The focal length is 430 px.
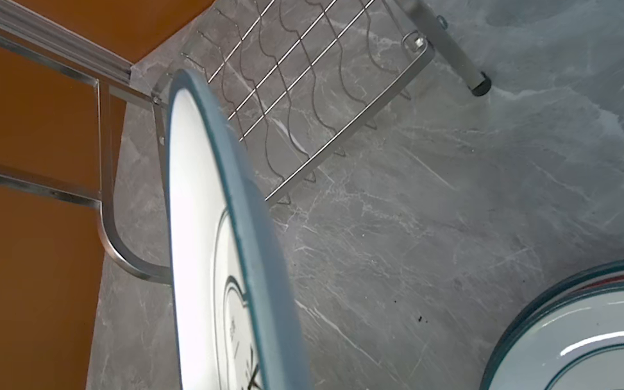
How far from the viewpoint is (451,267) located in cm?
32.4

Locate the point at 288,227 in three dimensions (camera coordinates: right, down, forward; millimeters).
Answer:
(-24, 33, 453)

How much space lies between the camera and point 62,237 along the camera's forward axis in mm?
754

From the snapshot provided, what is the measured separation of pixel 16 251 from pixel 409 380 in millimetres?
663

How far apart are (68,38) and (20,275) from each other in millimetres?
399

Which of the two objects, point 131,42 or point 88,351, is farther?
point 131,42

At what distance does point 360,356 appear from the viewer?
0.36 meters

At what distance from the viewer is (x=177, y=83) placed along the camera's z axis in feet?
0.45

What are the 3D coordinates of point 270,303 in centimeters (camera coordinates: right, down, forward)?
(-0.7, 1.7, 7.1)

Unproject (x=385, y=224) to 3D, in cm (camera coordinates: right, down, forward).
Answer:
(6.5, 2.5, 37.4)

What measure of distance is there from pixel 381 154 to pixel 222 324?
10.89 inches

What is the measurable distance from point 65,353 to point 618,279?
0.79m

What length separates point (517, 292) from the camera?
288 mm

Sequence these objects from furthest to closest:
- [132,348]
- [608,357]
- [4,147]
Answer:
[4,147] → [132,348] → [608,357]

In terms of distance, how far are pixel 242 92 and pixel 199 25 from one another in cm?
18.4

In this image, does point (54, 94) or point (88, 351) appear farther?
point (54, 94)

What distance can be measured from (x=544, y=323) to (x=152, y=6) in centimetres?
73.2

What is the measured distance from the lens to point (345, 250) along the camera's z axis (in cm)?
39.7

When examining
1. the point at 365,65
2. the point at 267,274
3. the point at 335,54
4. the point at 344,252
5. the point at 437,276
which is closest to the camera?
the point at 267,274

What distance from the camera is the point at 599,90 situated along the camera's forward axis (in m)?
0.29

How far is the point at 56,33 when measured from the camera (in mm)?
794

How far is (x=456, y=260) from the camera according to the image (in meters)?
0.32
